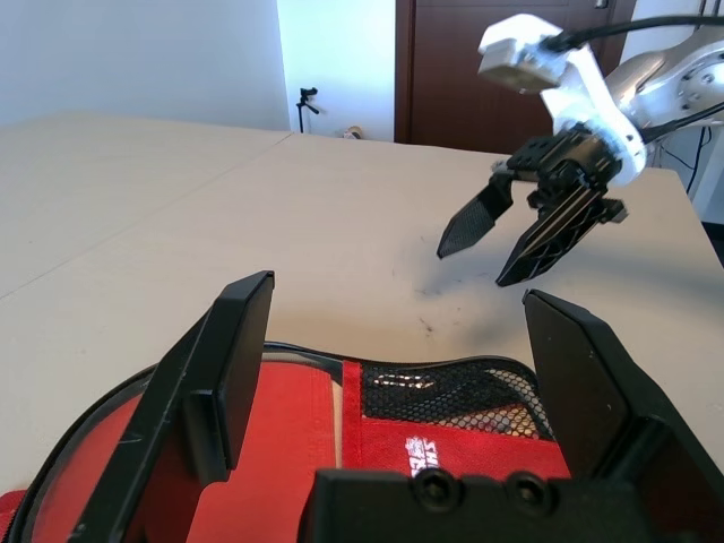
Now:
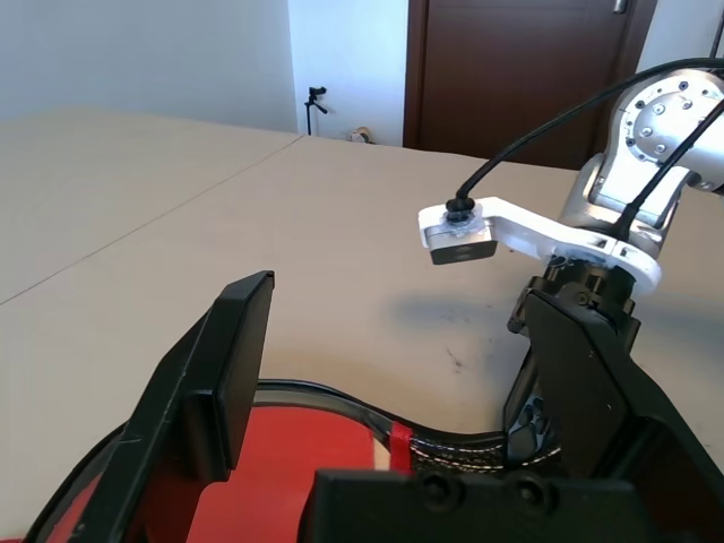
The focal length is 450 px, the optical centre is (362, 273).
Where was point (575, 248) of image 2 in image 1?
moved
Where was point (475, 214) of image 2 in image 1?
moved
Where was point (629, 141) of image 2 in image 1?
moved
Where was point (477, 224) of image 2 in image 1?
moved
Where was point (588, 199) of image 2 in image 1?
moved
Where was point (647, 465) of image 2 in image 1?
on the gripper
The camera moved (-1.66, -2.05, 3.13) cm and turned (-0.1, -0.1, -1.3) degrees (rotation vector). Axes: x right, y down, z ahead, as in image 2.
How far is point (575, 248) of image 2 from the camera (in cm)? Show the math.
In image 1: it moved, so can't triangulate
Estimated depth ≈ 26.5 cm
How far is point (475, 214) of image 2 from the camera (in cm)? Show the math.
In image 1: it moved, so can't triangulate
Estimated depth ≈ 28.7 cm
